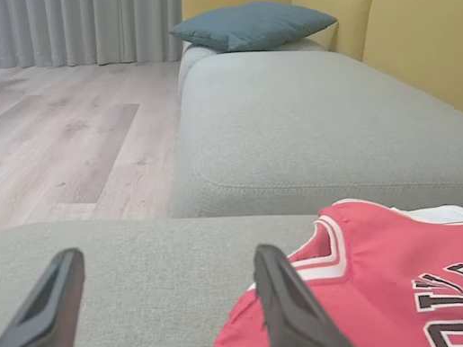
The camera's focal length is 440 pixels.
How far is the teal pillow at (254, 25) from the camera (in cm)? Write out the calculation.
Physical size: about 64.3 cm
Edge pixels: (170, 33), (336, 19)
Size in pixels = sqrt((336 - 170)^2 + (33 - 19)^2) = 167 px
Depth = focal length * physical size / size in pixels = 440 * 64.3 / 167 = 169.4 cm
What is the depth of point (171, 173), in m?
1.504
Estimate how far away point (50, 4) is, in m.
3.405
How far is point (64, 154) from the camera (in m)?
1.701
